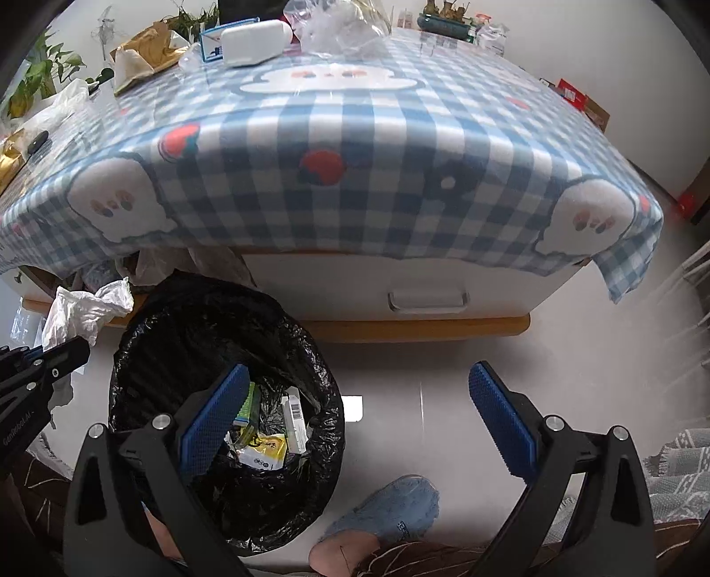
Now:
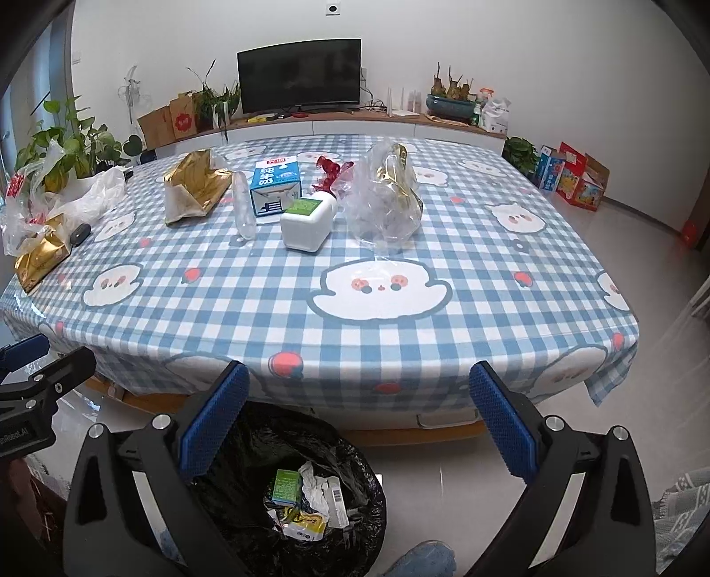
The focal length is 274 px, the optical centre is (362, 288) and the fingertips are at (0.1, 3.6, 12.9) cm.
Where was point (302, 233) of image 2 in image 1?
[243, 43]
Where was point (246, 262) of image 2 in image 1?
[179, 85]
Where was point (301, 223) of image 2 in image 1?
[241, 31]
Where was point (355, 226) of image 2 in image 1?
[309, 44]
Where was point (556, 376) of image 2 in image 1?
[579, 212]
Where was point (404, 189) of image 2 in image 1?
[367, 4]
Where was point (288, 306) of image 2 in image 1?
[207, 96]
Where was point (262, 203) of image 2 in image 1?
[212, 47]
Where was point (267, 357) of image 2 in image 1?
[160, 136]
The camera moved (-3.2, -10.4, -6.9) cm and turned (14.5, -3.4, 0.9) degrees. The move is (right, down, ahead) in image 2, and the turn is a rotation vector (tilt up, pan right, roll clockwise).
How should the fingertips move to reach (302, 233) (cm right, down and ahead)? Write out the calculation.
Same point in image 1: (243, 43)
Lens distortion: too large to triangulate
Depth by eye ≈ 25.8 cm
Right of the camera ≈ -5.8 cm
Down from the camera ≈ -5.4 cm
Offset = (right, down, depth) − fingertips = (-5.8, -5.4, 25.8) − (0.1, 3.6, 12.9) = (-5.9, -9.0, 12.9) cm
Between the fingers? no
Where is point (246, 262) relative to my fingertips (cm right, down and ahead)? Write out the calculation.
Same point in image 1: (179, 85)
Lens distortion: too large to triangulate
Depth by eye ≈ 26.7 cm
Right of the camera ≈ -12.1 cm
Down from the camera ≈ -2.8 cm
Offset = (right, down, depth) − fingertips = (-12.1, -2.8, 26.7) − (0.1, 3.6, 12.9) = (-12.2, -6.4, 13.8) cm
Between the fingers? no
